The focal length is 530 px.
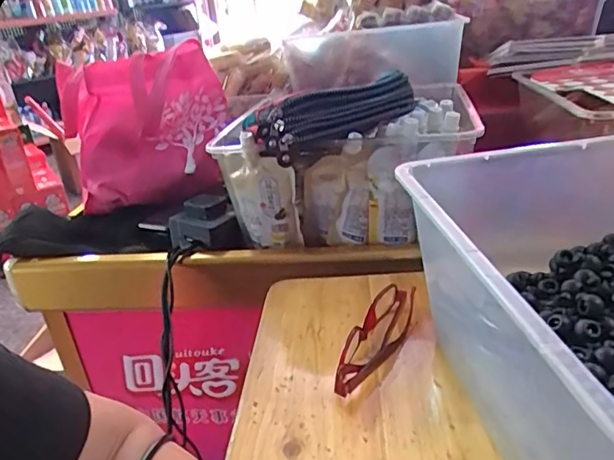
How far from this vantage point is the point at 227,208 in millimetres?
664

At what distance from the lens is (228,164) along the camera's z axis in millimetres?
599

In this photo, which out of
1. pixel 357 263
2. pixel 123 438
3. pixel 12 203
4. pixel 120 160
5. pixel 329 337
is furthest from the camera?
pixel 12 203

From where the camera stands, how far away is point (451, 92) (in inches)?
28.86

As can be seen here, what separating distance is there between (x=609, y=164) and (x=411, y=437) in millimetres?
259

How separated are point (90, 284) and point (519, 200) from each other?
0.506 meters

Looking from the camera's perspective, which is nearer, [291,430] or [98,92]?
[291,430]

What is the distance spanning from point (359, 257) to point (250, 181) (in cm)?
14.8

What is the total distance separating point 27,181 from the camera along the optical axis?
7.032 feet

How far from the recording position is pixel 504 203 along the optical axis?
454mm

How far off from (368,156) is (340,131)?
0.125ft

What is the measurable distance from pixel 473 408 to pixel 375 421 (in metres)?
0.067

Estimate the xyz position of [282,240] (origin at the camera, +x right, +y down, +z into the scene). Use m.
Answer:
(-0.028, 0.012, 0.613)

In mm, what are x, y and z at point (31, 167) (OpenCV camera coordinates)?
(-1149, -260, 2217)

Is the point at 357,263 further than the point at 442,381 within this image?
Yes

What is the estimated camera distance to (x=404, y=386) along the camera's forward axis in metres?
0.386

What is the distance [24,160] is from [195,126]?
169.2 centimetres

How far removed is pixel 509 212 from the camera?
1.524 ft

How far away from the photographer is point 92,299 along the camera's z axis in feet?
2.179

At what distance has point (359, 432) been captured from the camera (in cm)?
35.3

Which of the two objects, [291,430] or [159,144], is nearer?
[291,430]

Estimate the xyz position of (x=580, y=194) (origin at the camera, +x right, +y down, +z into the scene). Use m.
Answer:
(0.227, -0.030, 0.435)

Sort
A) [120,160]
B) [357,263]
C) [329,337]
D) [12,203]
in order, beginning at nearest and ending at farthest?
1. [329,337]
2. [357,263]
3. [120,160]
4. [12,203]
